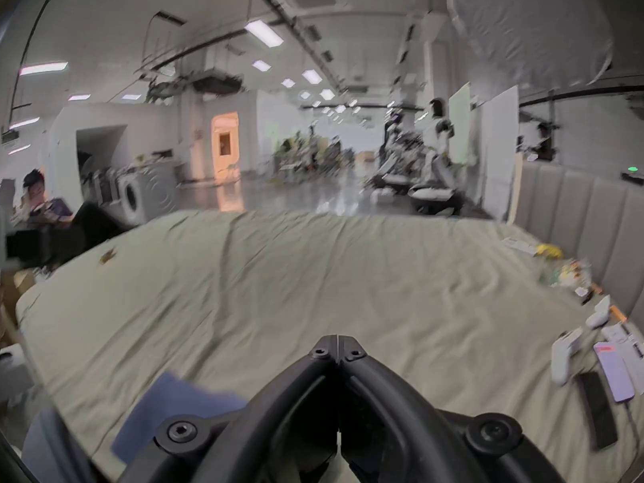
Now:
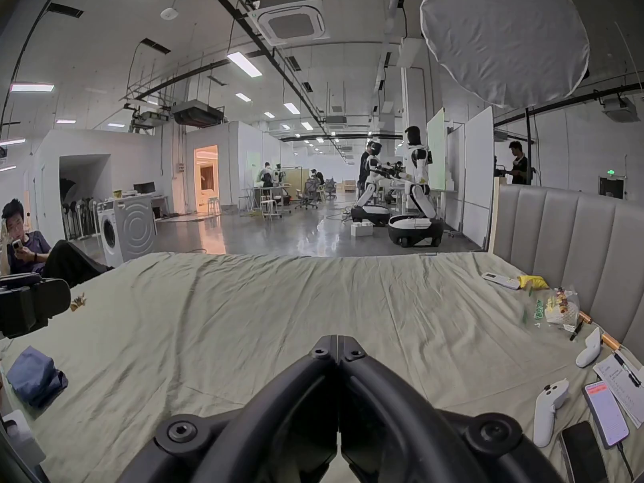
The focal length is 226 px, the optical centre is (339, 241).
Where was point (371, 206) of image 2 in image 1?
[392, 175]
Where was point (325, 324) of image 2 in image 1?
[361, 267]
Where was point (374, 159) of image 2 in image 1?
[396, 128]
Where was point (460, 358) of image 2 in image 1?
[485, 302]
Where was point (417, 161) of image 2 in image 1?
[440, 133]
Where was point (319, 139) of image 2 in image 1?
[339, 108]
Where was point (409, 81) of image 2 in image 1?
[432, 55]
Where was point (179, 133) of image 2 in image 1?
[196, 102]
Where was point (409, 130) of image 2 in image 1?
[432, 102]
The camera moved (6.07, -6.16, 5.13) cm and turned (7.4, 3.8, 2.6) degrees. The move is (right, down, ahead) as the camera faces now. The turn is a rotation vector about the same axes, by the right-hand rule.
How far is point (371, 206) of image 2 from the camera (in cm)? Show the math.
In image 1: (392, 175)
Lens distortion: small
Without the rotation = (392, 175) rotated by (-7.4, -3.8, -2.6) degrees = (373, 204)
Parallax in x = 373 - 371 = 2 px, too small to triangulate
Depth by eye: about 410.9 cm
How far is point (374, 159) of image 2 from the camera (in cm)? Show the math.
In image 1: (396, 128)
Lens distortion: too large to triangulate
Depth by eye: about 381.1 cm
